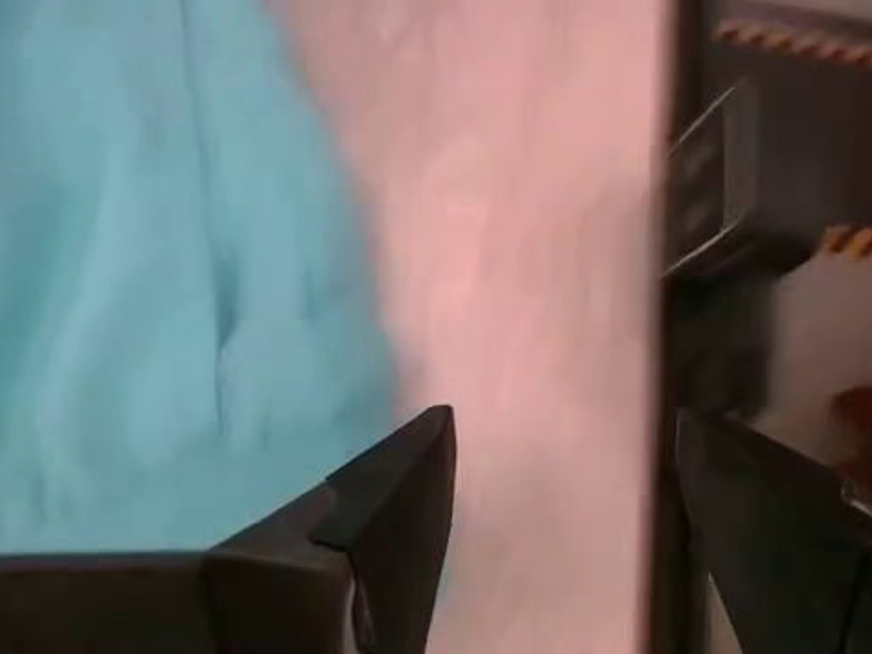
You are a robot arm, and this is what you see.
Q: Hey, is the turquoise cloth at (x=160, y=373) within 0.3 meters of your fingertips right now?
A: yes
